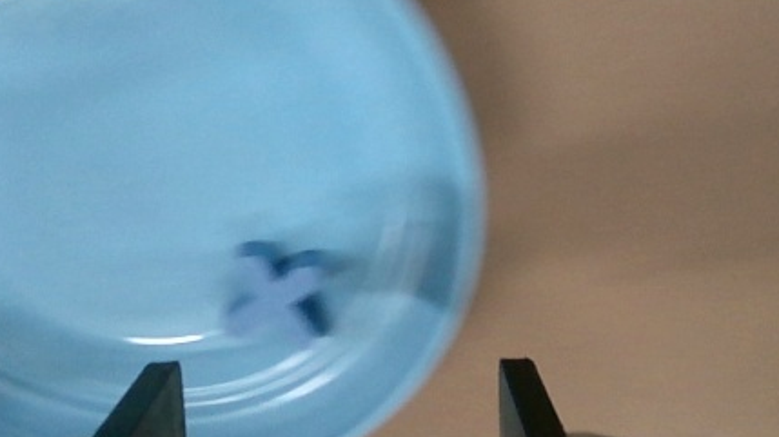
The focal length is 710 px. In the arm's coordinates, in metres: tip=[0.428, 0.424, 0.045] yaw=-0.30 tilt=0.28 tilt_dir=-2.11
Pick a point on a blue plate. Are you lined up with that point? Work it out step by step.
Blue plate: pixel (104, 57)
Going straight down, the gripper lands at: (358, 286)
Offset right in the image ≈ -0.064 m
Offset up in the image ≈ 0.067 m
Image right, in the arm's axes = (cos(yaw), sin(yaw)) = (cos(-0.30), sin(-0.30)) = (0.955, -0.296)
Image up, in the arm's axes = (-sin(yaw), cos(yaw)) = (0.296, 0.955)
Move = offset right × image right + offset up × image up = -0.064 × (0.955, -0.296) + 0.067 × (0.296, 0.955) = (-0.041, 0.083) m
Goal = tip + move = (0.428, 0.424) + (-0.041, 0.083) = (0.387, 0.507) m
Length of the move = √((-0.041)² + 0.083²) = 0.093 m
Lined up (within 0.02 m)? 0.093 ≥ 0.02, so no
